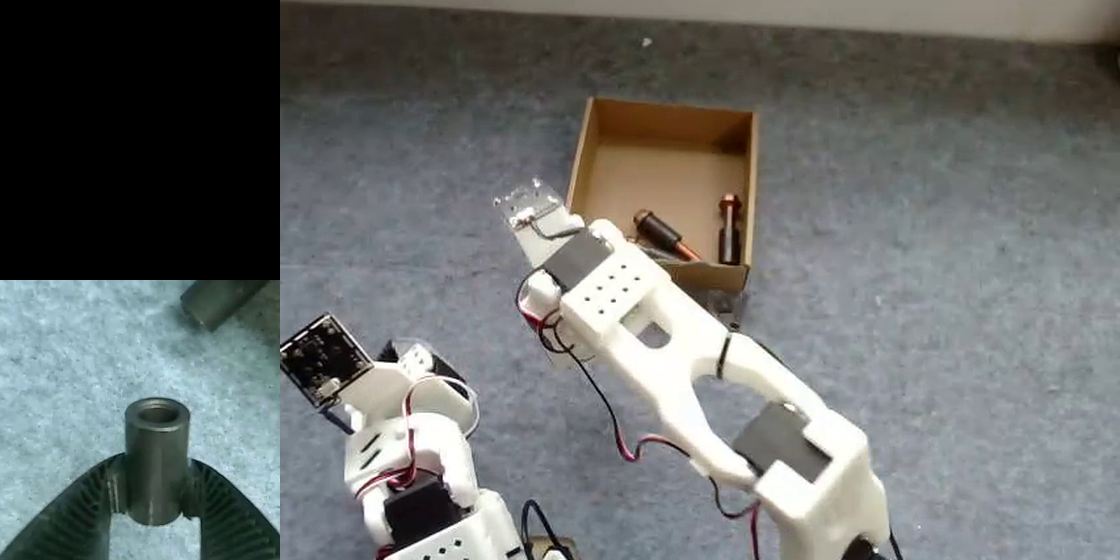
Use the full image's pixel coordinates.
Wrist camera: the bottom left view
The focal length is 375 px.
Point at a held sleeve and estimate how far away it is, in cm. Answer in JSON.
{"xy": [157, 454], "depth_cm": 10.5}
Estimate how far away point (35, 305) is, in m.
0.143
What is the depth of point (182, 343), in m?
0.147
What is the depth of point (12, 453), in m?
0.166
